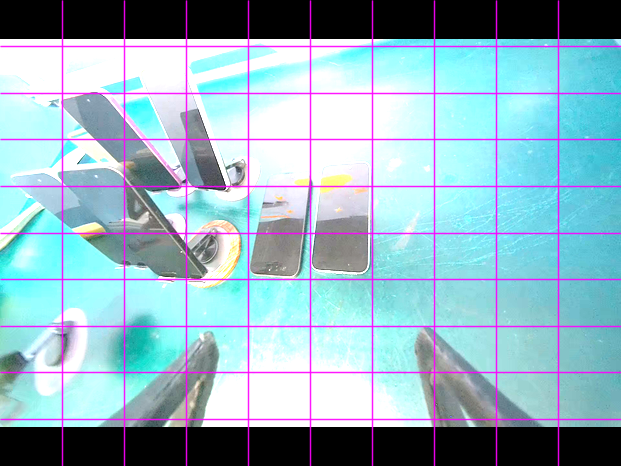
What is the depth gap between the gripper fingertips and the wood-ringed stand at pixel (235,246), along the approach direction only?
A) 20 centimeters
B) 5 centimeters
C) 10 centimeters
A)
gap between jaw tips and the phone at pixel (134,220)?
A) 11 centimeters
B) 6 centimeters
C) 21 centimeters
C)
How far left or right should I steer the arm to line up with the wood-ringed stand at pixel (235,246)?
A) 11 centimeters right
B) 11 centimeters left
B)
